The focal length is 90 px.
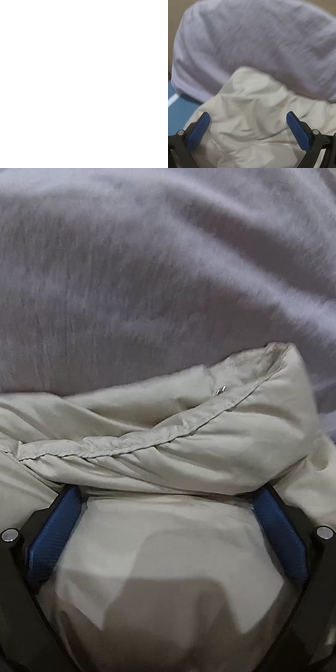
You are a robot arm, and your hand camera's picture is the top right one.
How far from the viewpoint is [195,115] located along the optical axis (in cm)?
10.2

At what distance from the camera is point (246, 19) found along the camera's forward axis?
14.4cm

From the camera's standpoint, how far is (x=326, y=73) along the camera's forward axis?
152 mm

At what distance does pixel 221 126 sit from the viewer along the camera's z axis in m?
0.102

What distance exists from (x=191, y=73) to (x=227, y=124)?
0.177m

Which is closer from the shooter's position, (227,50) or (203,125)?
(203,125)

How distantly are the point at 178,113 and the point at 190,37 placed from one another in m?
0.201

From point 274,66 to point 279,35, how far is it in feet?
0.191

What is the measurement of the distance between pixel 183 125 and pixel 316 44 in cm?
34.1

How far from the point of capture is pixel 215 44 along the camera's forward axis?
0.166 metres

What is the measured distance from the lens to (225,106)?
0.112 m

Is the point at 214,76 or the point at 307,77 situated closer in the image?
the point at 307,77

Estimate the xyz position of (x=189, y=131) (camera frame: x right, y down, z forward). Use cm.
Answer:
(-5.6, 4.3, 6.2)

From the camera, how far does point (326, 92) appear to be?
162mm

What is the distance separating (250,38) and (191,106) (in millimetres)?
224

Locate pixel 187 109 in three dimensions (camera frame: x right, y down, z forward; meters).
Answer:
(-0.172, 0.066, 0.199)

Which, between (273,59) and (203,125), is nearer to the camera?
(203,125)

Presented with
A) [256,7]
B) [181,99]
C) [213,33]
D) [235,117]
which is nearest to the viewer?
[235,117]

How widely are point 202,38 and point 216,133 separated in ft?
0.625

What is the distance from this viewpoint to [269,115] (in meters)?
0.116

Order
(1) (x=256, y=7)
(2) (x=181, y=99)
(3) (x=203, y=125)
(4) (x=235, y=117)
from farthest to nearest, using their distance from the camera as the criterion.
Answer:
(2) (x=181, y=99) > (1) (x=256, y=7) > (4) (x=235, y=117) > (3) (x=203, y=125)

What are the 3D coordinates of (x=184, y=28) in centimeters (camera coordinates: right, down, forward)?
(-20.2, -17.1, 18.8)

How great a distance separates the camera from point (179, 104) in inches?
8.05
